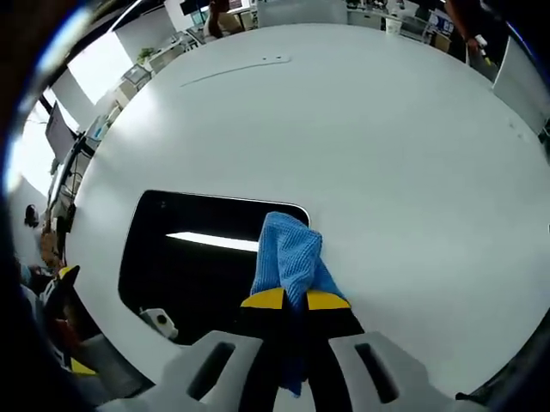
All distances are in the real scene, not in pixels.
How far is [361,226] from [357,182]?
4.2cm

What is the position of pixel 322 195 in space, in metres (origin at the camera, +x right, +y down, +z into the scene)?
(0.034, -0.012, 0.158)

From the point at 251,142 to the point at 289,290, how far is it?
16.3 cm

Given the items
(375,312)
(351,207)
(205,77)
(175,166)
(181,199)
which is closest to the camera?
(375,312)

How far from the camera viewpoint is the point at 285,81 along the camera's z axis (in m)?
0.241

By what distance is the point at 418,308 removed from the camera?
0.352ft

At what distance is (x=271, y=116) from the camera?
0.681 ft

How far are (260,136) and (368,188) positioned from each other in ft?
0.427

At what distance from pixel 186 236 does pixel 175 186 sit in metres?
0.070

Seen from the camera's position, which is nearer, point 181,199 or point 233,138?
point 181,199

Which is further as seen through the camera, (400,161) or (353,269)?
(400,161)

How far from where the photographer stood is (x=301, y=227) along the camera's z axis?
0.102 meters

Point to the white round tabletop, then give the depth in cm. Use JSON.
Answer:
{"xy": [387, 154], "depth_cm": 16.6}

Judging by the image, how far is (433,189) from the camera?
0.144 metres

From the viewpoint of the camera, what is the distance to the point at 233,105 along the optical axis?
23.1 centimetres

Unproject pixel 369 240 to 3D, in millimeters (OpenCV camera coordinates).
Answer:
(71, 27, 138)

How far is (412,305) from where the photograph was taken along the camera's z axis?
0.360 ft

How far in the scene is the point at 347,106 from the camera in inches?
7.89
